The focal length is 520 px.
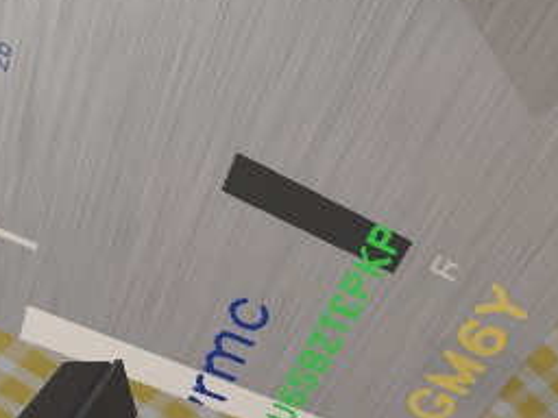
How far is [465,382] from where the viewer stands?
0.183m

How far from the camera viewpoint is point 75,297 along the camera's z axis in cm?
18.7

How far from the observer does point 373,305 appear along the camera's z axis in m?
0.177

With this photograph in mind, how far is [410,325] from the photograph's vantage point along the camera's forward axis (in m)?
0.178
